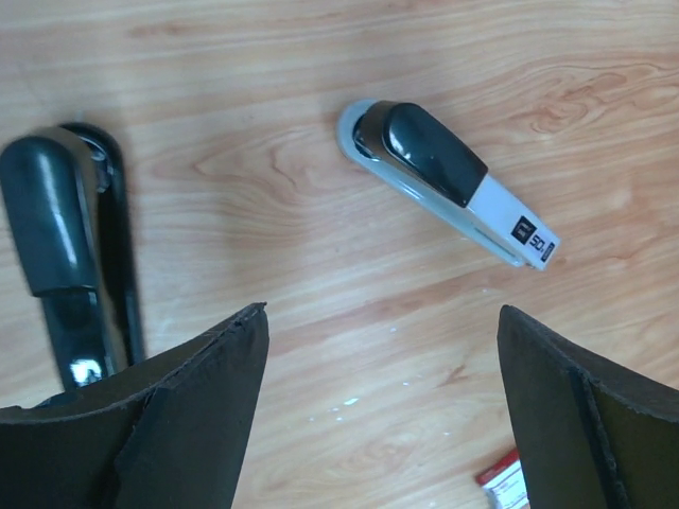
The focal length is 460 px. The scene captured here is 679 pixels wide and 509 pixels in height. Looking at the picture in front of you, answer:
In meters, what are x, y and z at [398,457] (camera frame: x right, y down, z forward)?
(0.041, 0.141, 0.314)

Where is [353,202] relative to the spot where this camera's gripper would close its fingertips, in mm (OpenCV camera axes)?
(-5, -50, 125)

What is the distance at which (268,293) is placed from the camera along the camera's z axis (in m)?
0.273

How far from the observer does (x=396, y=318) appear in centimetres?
29.4

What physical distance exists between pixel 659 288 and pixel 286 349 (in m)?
0.295

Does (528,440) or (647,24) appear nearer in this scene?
(528,440)

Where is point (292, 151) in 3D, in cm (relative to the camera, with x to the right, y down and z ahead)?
(-2.6, -5.8, 26.1)

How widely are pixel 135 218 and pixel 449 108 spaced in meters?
0.189

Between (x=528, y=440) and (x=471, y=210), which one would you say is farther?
(x=471, y=210)

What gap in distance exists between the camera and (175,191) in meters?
0.252

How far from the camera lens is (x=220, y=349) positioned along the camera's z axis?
0.106 m

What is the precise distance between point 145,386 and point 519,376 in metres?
0.091

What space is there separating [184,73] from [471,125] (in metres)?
0.166

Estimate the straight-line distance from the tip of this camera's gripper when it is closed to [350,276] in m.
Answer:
0.134

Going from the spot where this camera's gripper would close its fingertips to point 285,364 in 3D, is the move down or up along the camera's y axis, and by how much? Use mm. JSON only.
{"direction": "down", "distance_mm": 48}

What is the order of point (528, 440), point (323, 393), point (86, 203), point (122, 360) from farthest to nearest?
point (323, 393), point (122, 360), point (86, 203), point (528, 440)

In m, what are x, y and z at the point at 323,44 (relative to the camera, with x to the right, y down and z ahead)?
(-0.009, -0.115, 0.253)

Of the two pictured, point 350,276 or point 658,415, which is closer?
point 658,415

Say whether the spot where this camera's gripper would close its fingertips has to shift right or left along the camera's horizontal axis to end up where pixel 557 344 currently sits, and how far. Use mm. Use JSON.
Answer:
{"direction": "right", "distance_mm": 38}

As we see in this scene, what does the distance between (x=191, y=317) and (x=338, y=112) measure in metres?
0.142

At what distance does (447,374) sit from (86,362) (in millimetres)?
213

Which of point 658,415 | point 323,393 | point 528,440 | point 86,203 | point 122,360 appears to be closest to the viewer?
point 658,415

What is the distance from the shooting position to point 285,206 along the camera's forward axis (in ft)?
0.871

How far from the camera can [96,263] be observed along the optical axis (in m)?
0.202

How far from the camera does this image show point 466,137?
0.282m

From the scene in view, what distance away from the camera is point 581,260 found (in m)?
0.319

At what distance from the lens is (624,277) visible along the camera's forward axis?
33.1cm
